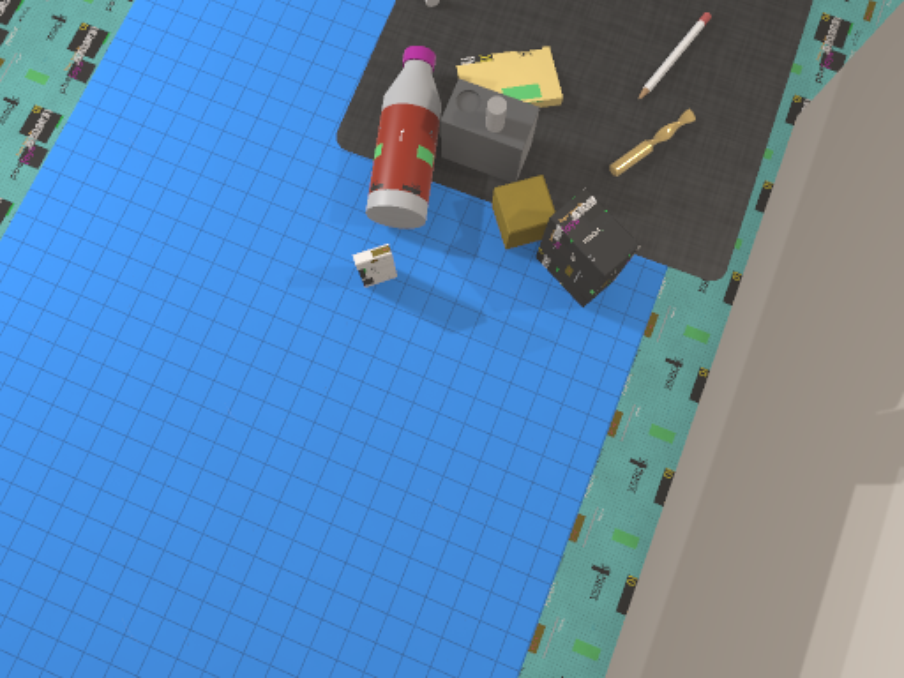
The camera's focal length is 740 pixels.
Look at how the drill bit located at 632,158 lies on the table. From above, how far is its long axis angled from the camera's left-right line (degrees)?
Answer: 37
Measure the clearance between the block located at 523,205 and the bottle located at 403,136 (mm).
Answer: 57
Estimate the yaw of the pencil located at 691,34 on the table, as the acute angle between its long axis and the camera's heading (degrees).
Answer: 38
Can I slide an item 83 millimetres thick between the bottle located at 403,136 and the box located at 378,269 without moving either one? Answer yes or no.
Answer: No
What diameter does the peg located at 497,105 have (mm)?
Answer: 16
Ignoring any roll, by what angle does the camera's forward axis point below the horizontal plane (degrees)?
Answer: 78
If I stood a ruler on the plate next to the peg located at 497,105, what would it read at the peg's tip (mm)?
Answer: 31
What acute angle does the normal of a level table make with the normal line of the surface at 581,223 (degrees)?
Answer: 0
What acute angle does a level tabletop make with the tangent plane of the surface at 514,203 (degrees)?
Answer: 0
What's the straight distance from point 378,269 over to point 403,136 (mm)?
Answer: 119
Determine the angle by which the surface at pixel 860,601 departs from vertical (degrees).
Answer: 0
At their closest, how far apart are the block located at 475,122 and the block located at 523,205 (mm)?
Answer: 15
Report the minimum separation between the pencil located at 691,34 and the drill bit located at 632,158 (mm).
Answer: 36
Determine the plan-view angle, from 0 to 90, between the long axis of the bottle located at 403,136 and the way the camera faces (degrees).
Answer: 7
